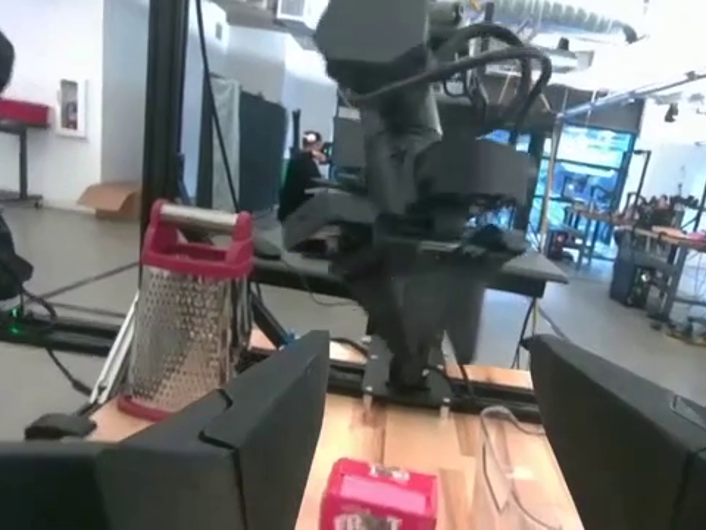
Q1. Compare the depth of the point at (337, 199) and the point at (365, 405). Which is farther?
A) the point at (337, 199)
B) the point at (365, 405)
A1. B)

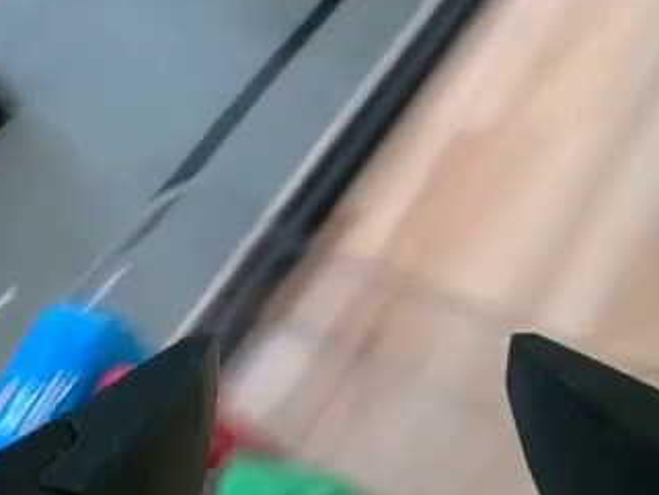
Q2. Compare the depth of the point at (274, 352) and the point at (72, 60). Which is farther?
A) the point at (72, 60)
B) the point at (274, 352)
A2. A)

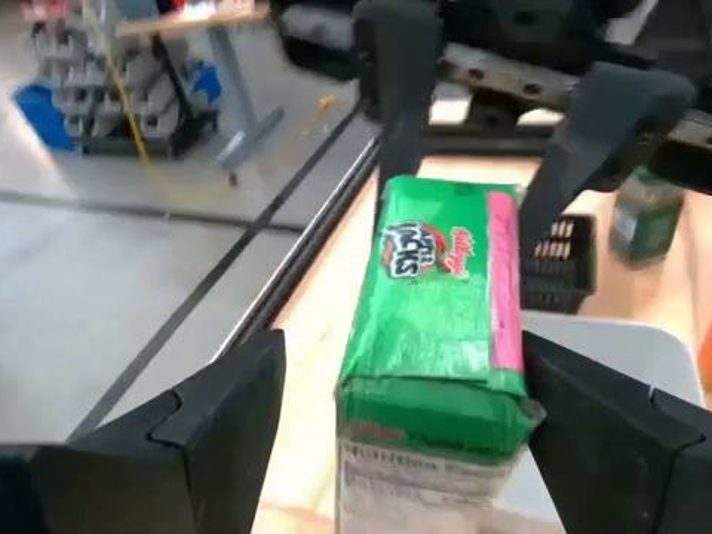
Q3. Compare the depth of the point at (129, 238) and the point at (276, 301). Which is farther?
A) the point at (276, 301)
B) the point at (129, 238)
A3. B)

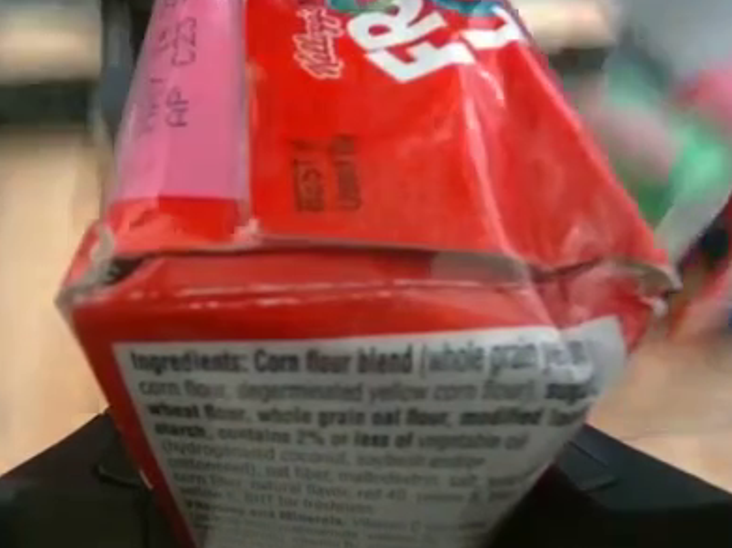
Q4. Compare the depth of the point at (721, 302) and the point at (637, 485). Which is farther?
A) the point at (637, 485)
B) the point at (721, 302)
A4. B)

